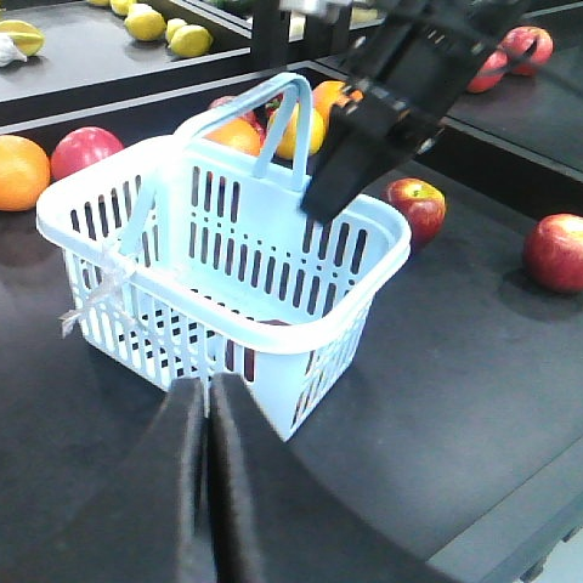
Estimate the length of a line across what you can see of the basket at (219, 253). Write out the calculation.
Physical size: about 29.0 cm
Opposite edges: (141, 142), (321, 397)
Size in pixels = sqrt((321 - 141)^2 + (397 - 142)^2) = 312 px
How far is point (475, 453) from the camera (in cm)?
48.5
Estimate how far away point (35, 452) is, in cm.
47.9
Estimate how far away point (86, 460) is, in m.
0.474
